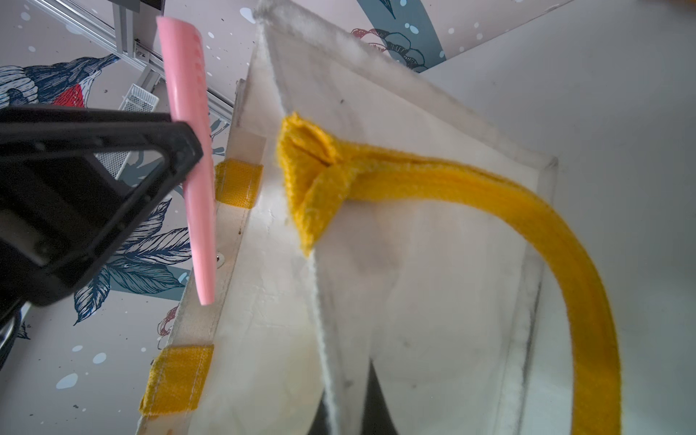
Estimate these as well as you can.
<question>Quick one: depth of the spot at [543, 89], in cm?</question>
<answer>The camera is 26 cm from the spot at [543, 89].</answer>
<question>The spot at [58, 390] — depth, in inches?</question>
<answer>It's about 22 in away.</answer>
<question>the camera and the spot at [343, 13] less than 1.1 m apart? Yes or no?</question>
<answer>Yes</answer>
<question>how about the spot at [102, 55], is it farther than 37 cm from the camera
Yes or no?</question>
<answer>Yes</answer>
